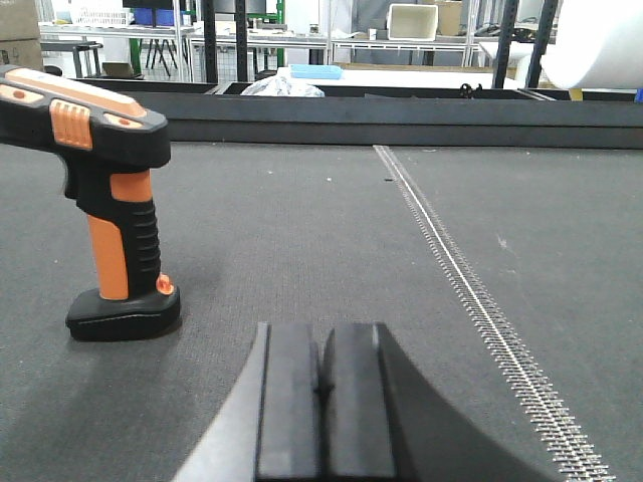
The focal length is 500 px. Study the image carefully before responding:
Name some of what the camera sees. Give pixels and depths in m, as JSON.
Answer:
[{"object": "scanner gun", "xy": [105, 190], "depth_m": 0.329}]

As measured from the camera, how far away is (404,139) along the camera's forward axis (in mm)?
924

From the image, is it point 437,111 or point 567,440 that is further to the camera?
point 437,111

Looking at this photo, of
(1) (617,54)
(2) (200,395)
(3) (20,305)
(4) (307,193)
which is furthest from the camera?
(1) (617,54)

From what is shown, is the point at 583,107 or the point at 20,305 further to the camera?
the point at 583,107

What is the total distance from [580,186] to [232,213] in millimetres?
501

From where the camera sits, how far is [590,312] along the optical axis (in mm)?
422

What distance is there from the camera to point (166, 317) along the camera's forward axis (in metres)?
0.372

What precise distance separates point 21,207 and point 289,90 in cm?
112.9

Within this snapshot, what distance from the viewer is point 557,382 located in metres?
0.341

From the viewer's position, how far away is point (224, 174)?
74.0cm

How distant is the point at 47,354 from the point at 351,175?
49.2 cm

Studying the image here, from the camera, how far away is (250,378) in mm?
96

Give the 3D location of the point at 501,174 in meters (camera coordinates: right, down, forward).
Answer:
(0.278, -0.079, 0.776)

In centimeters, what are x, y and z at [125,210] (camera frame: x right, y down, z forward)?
(-13.2, -1.0, 33.7)

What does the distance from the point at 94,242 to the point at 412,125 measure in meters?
0.680

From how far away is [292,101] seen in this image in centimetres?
88.8

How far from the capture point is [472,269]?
0.485 metres
